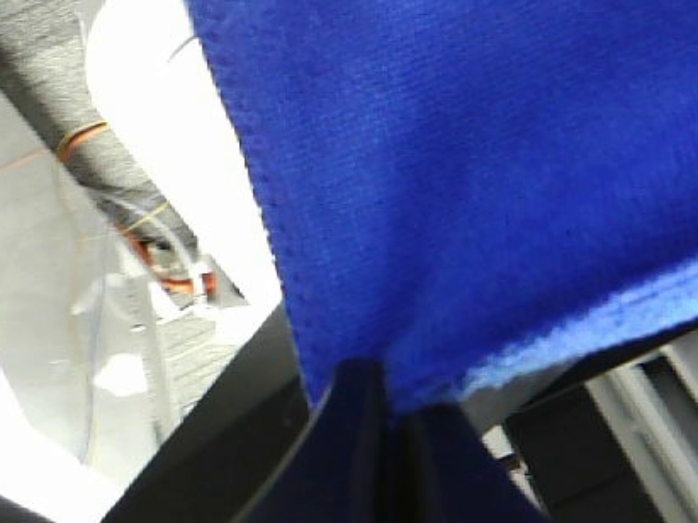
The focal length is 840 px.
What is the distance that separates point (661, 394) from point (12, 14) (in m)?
0.832

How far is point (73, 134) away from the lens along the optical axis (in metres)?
1.078

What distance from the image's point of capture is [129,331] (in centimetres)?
105.1

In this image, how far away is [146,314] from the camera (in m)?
1.143

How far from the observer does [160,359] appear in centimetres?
114.3

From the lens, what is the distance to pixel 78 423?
0.803 meters

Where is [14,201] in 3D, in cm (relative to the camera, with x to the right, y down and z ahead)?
(-33.1, -6.1, 84.8)

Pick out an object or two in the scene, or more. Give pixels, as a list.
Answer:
- towel (557, 87)

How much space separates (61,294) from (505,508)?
0.861 meters

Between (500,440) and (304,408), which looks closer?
(304,408)

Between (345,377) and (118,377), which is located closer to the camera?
(345,377)

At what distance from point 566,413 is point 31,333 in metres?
0.579

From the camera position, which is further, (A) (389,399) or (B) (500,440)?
(B) (500,440)

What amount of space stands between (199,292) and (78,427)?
19.21 inches

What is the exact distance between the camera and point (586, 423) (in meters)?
0.316

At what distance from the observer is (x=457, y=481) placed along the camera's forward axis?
3.39 inches

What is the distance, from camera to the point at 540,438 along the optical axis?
1.042 feet

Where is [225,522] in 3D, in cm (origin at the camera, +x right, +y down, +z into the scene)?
(-3.3, 6.9, 23.0)
